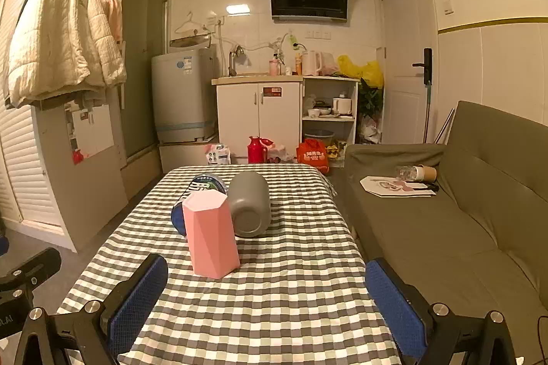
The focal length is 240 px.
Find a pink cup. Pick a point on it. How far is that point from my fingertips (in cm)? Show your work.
Where the fingertips would meet: at (270, 254), depth ≈ 12.9 cm
Pink cup: at (211, 238), depth ≈ 25.3 cm
Ahead = object depth - fingertip depth = 25.3 - 12.9 = 12.4 cm
Right of the fingertips ≈ -6.4 cm
Down from the fingertips ≈ 1.8 cm
Straight-line distance = √(ahead² + right² + down²) = √(12.4² + (-6.4)² + 1.8²) = 14.1 cm
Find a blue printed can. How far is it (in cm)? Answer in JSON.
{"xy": [202, 182], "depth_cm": 37.8}
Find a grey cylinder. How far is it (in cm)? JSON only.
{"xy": [247, 194], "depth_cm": 33.9}
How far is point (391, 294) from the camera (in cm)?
7.7
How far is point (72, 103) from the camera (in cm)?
91.1
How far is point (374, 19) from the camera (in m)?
1.768
